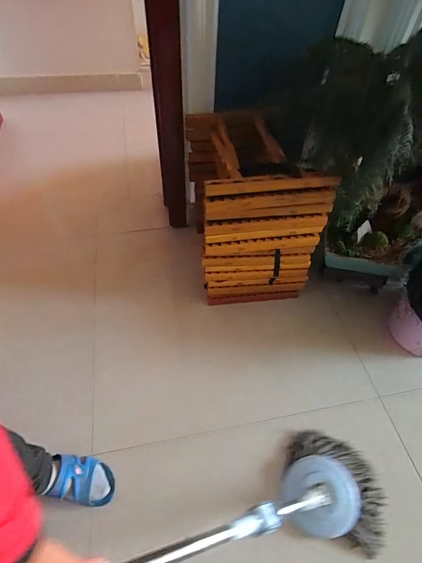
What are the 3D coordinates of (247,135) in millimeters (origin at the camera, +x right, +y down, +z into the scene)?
(109, -435, 969)

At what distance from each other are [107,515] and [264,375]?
535 mm

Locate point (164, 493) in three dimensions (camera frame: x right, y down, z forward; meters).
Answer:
(-0.112, 0.512, 0.782)

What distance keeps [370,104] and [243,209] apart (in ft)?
1.470

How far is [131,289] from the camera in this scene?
1429 millimetres

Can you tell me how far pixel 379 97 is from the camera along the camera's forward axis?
820 millimetres

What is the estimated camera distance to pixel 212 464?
822 millimetres

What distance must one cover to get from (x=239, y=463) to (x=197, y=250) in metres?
0.795

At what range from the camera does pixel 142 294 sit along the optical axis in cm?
136.9

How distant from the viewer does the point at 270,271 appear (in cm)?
98.7

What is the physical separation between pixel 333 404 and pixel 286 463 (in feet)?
0.713

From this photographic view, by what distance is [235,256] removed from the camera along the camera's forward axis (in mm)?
912

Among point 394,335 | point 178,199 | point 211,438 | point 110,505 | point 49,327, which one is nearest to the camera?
point 110,505

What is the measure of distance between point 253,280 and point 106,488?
26.28 inches

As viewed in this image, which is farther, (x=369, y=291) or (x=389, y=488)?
(x=369, y=291)

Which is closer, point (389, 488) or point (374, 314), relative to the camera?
point (389, 488)

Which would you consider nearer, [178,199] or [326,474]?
[326,474]

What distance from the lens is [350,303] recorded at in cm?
112.6

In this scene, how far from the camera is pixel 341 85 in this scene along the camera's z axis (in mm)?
835

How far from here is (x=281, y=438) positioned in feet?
2.805

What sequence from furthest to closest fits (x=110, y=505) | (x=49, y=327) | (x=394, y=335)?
(x=49, y=327) → (x=394, y=335) → (x=110, y=505)

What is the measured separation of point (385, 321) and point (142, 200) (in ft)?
3.722

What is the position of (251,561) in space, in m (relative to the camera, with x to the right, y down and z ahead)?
(0.093, 0.633, 0.732)
